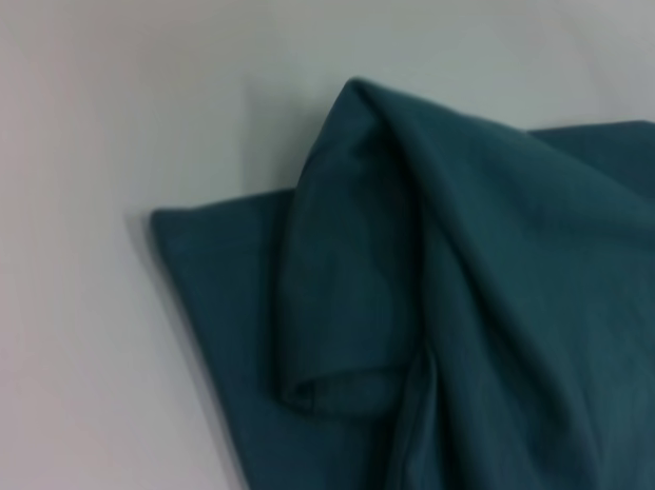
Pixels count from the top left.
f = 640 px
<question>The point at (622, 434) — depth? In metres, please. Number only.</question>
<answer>0.341</answer>
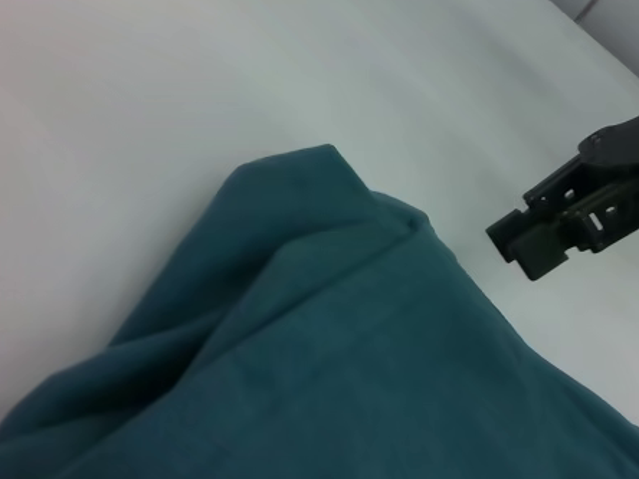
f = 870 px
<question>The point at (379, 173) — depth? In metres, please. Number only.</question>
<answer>0.454</answer>
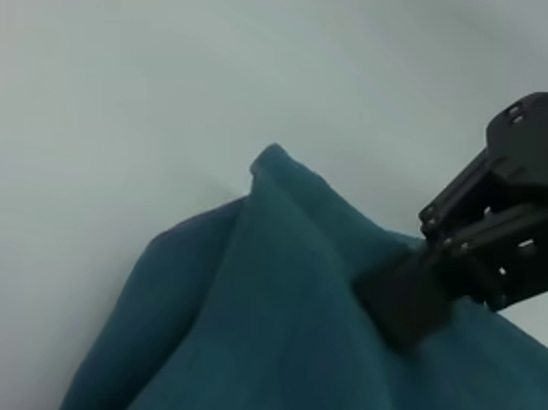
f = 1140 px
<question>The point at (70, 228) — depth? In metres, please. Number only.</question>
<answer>0.356</answer>
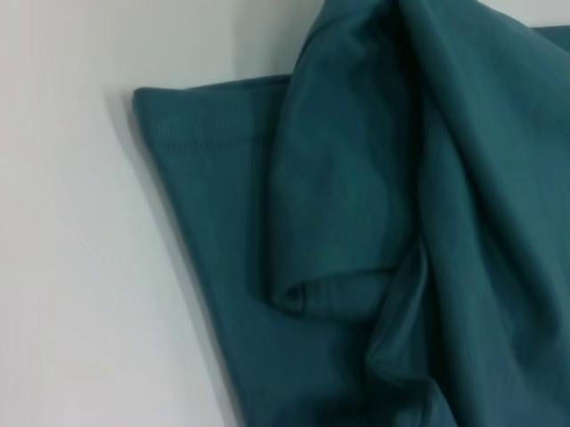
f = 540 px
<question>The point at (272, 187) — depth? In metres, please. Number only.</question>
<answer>0.221</answer>
